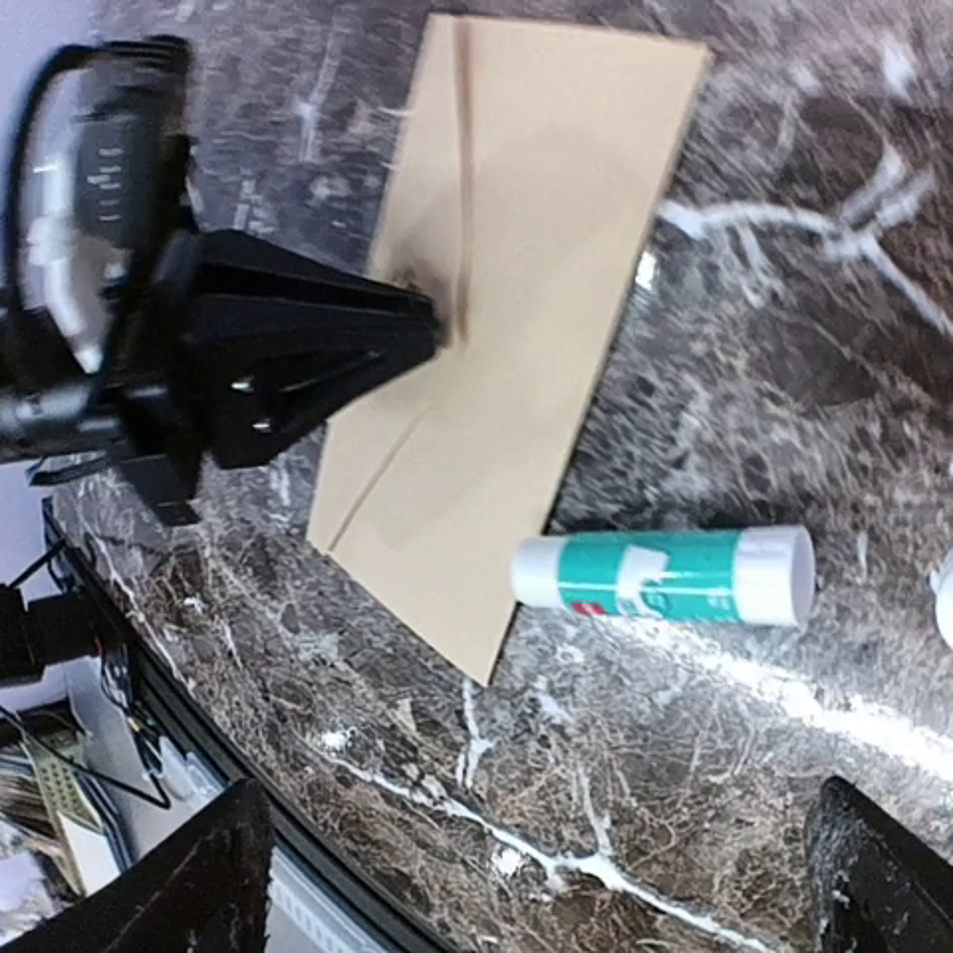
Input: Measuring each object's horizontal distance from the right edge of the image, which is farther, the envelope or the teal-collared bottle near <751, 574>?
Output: The envelope
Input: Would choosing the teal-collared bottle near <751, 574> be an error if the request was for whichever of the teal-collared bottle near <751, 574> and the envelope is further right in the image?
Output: No
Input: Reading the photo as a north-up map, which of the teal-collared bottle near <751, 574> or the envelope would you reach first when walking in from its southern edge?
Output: The teal-collared bottle
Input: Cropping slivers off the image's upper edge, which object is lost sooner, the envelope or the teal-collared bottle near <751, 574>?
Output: The envelope
